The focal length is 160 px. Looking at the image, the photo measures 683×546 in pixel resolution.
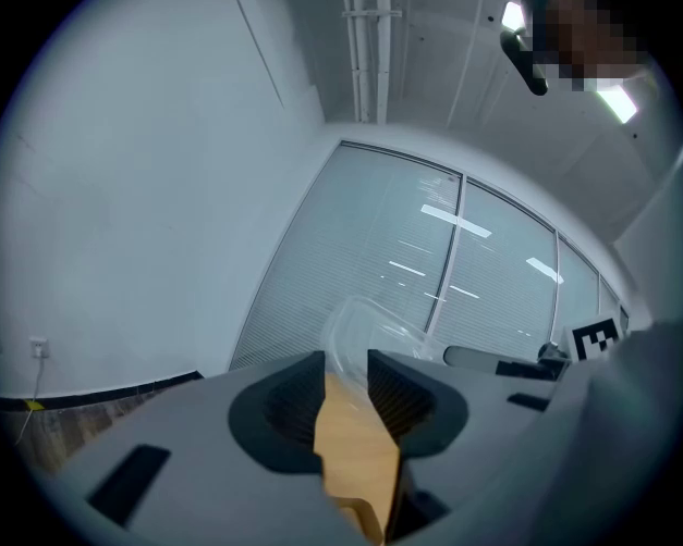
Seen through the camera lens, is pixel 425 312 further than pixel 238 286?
No

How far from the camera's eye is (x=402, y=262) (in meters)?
0.91

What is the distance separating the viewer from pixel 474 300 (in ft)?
2.64

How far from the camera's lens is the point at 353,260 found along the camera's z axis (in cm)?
94.1

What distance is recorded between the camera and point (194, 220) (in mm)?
632

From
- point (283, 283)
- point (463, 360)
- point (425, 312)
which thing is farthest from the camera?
point (283, 283)

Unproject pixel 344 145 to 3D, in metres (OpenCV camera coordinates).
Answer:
(0.024, -1.070, 1.165)

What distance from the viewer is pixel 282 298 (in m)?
0.94

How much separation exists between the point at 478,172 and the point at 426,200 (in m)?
0.63

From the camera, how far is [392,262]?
35.93 inches

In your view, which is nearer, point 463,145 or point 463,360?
point 463,360

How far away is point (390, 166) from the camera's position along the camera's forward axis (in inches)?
41.92

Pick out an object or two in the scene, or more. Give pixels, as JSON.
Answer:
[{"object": "container", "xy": [361, 329]}]

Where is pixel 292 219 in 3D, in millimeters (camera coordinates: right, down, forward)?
(-327, -360, 1042)

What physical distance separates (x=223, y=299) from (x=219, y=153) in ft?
2.78

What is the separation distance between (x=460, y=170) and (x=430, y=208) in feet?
1.62

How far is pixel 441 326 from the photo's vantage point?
80.0 cm

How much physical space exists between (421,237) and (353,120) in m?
1.32
